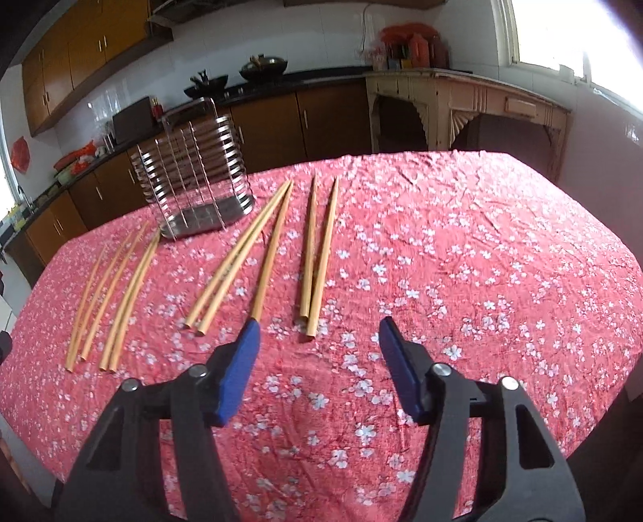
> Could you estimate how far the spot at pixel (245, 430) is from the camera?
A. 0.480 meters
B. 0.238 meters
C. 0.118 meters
C
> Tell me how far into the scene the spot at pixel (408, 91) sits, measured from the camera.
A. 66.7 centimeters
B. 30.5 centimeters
A
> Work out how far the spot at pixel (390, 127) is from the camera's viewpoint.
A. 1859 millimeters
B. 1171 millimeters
B
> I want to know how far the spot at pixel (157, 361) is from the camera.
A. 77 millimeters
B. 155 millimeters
B
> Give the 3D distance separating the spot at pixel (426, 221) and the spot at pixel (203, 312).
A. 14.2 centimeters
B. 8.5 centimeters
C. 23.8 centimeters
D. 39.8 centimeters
C
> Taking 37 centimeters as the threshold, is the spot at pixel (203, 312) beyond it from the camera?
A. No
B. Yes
A
